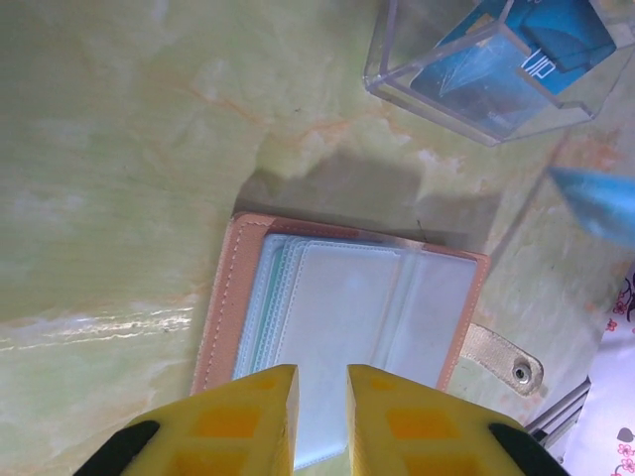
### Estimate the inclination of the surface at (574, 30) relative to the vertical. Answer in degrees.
48

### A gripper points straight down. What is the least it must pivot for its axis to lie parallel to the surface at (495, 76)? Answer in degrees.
27

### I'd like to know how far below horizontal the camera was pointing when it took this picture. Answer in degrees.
46

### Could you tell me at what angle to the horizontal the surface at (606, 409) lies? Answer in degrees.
87

